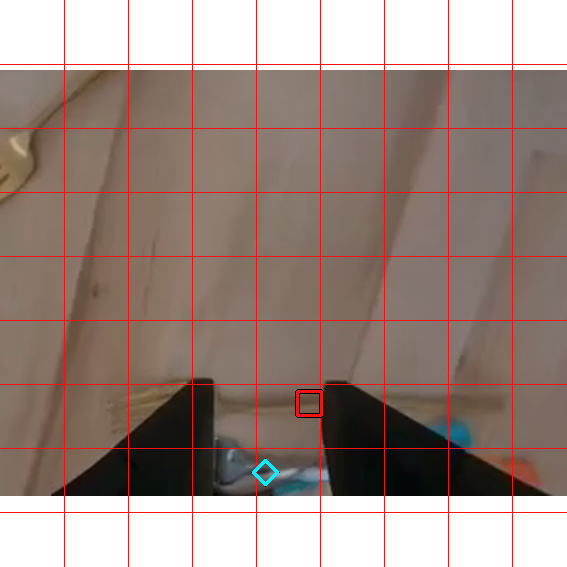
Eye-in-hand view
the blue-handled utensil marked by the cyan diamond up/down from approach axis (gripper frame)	down 111mm
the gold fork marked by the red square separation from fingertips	171mm
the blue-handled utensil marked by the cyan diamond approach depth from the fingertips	135mm
